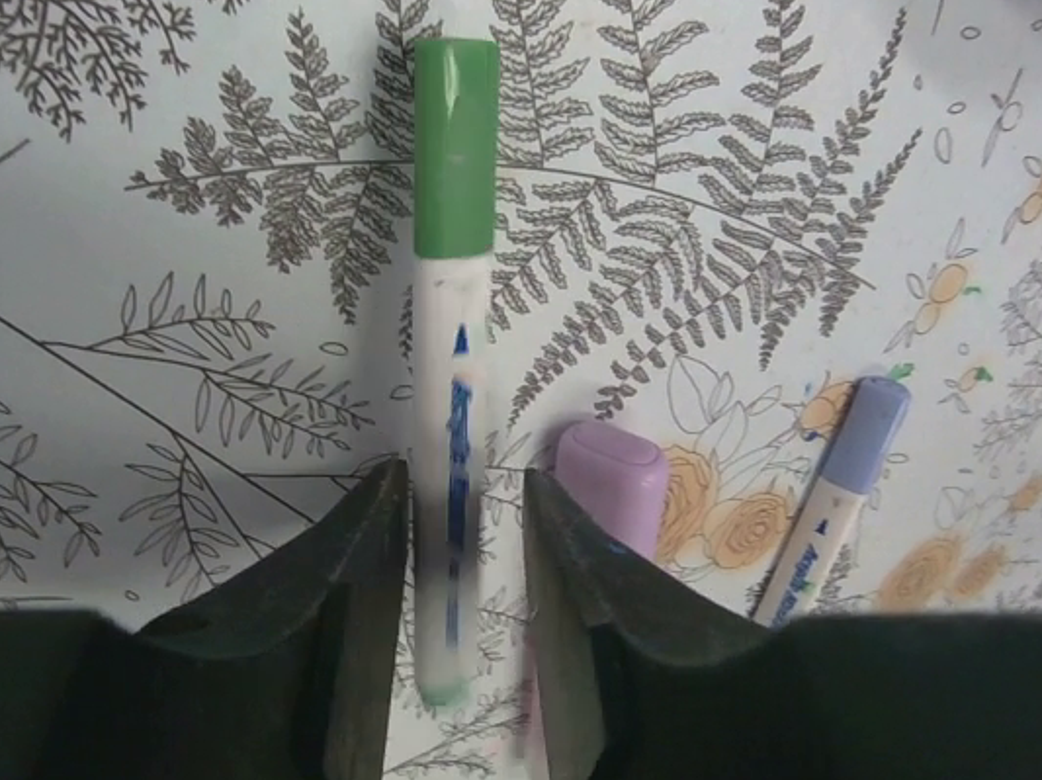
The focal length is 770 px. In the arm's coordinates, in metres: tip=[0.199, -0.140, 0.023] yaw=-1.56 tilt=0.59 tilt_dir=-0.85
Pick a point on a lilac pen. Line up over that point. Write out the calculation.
Lilac pen: at (603, 485)
Going straight down, the gripper lands at: (446, 465)
Error right in the picture ≈ 0.027 m
Error up in the picture ≈ -0.003 m
Picture right, in the arm's axes = (cos(yaw), sin(yaw)) = (cos(-1.56), sin(-1.56)) = (0.011, -1.000)
Picture up, in the arm's axes = (-sin(yaw), cos(yaw)) = (1.000, 0.011)
Move = error right * picture right + error up * picture up = 0.027 * (0.011, -1.000) + (-0.003) * (1.000, 0.011) = (-0.003, -0.027) m
Target = tip + move = (0.199, -0.140) + (-0.003, -0.027) = (0.196, -0.167) m
Distance to move = sqrt((-0.003)^2 + (-0.027)^2) = 0.027 m
Already lined up (within 0.02 m)? 0.027 >= 0.02, so no
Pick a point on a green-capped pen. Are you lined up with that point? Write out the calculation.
Green-capped pen: at (444, 366)
Going straight down, the gripper lands at: (446, 465)
Error right in the picture ≈ -0.010 m
Error up in the picture ≈ 0.033 m
Picture right, in the arm's axes = (cos(yaw), sin(yaw)) = (cos(-1.56), sin(-1.56)) = (0.011, -1.000)
Picture up, in the arm's axes = (-sin(yaw), cos(yaw)) = (1.000, 0.011)
Move = error right * picture right + error up * picture up = -0.010 * (0.011, -1.000) + 0.033 * (1.000, 0.011) = (0.033, 0.010) m
Target = tip + move = (0.199, -0.140) + (0.033, 0.010) = (0.232, -0.130) m
Distance to move = sqrt(0.033^2 + 0.010^2) = 0.034 m
Lined up (within 0.02 m)? 0.034 >= 0.02, so no
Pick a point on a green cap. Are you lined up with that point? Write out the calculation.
Green cap: at (456, 147)
Going straight down, the gripper lands at: (446, 465)
Error right in the picture ≈ -0.006 m
Error up in the picture ≈ 0.066 m
Picture right, in the arm's axes = (cos(yaw), sin(yaw)) = (cos(-1.56), sin(-1.56)) = (0.011, -1.000)
Picture up, in the arm's axes = (-sin(yaw), cos(yaw)) = (1.000, 0.011)
Move = error right * picture right + error up * picture up = -0.006 * (0.011, -1.000) + 0.066 * (1.000, 0.011) = (0.066, 0.007) m
Target = tip + move = (0.199, -0.140) + (0.066, 0.007) = (0.265, -0.133) m
Distance to move = sqrt(0.066^2 + 0.007^2) = 0.066 m
Lined up (within 0.02 m)? 0.066 >= 0.02, so no
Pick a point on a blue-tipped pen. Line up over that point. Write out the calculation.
Blue-tipped pen: at (829, 505)
Going straight down, the gripper lands at: (446, 465)
Error right in the picture ≈ 0.111 m
Error up in the picture ≈ -0.041 m
Picture right, in the arm's axes = (cos(yaw), sin(yaw)) = (cos(-1.56), sin(-1.56)) = (0.011, -1.000)
Picture up, in the arm's axes = (-sin(yaw), cos(yaw)) = (1.000, 0.011)
Move = error right * picture right + error up * picture up = 0.111 * (0.011, -1.000) + (-0.041) * (1.000, 0.011) = (-0.040, -0.111) m
Target = tip + move = (0.199, -0.140) + (-0.040, -0.111) = (0.159, -0.251) m
Distance to move = sqrt((-0.040)^2 + (-0.111)^2) = 0.118 m
Already lined up (within 0.02 m)? 0.118 >= 0.02, so no
